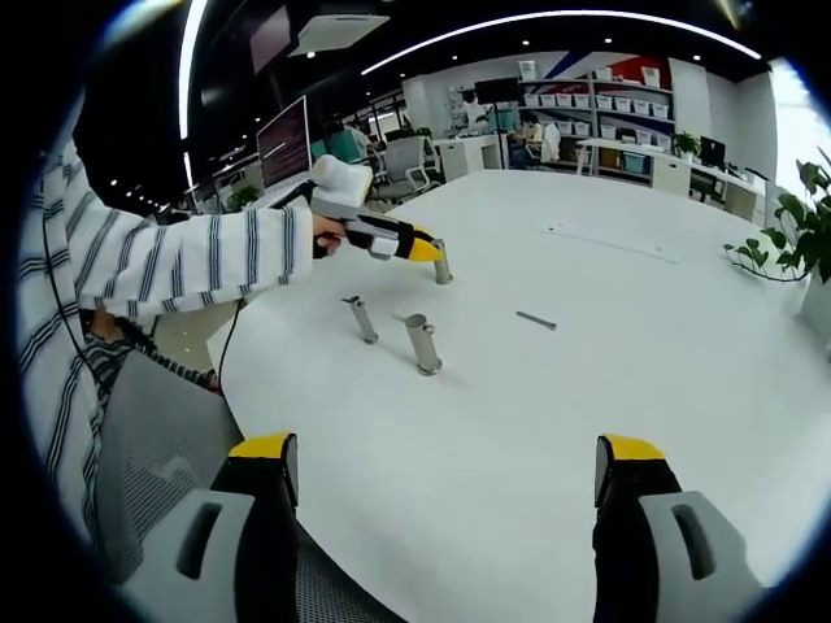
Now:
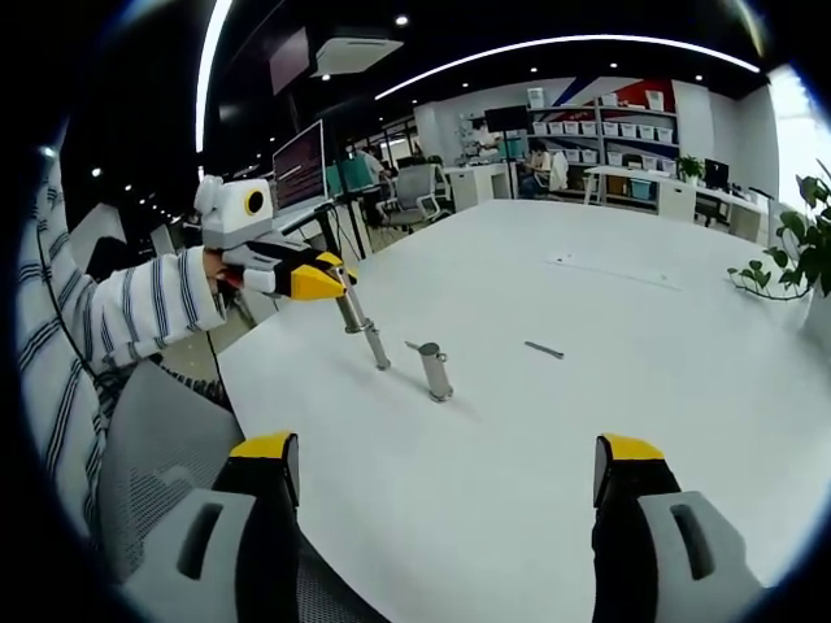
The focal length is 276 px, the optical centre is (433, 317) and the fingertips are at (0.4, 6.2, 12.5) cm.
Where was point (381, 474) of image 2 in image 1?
[371, 453]
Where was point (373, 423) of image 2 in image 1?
[362, 400]
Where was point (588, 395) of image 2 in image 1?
[582, 368]
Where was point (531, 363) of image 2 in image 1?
[522, 334]
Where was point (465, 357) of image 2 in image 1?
[455, 328]
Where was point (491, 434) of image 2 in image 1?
[482, 408]
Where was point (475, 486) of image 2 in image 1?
[467, 464]
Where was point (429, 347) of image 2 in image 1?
[415, 318]
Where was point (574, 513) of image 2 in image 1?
[569, 494]
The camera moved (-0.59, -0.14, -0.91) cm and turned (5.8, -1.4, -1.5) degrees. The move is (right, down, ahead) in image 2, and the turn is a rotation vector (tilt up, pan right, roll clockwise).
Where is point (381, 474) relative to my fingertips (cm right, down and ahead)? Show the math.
Same point in image 1: (371, 453)
Lens distortion: too large to triangulate
Estimated depth ≈ 21.6 cm
Right of the camera ≈ -4.7 cm
Down from the camera ≈ 14.1 cm
Offset = (right, down, depth) - fingertips = (-4.7, 14.1, 21.6) - (0.4, 6.2, 12.5) = (-5.1, 7.9, 9.1) cm
Would closing now pinch that exact spot? no
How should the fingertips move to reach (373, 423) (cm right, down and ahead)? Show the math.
Same point in image 1: (362, 400)
Lens distortion: small
Corrected for the turn = (362, 400) rotated by (-5.8, 1.4, 1.5) degrees = (364, 429)
Shift in x = 364 - 373 = -9 px, too small to triangulate
Estimated depth ≈ 26.8 cm
Right of the camera ≈ -6.3 cm
Down from the camera ≈ 11.1 cm
Offset = (right, down, depth) - fingertips = (-6.3, 11.1, 26.8) - (0.4, 6.2, 12.5) = (-6.7, 4.9, 14.3) cm
Would closing now pinch that exact spot? no
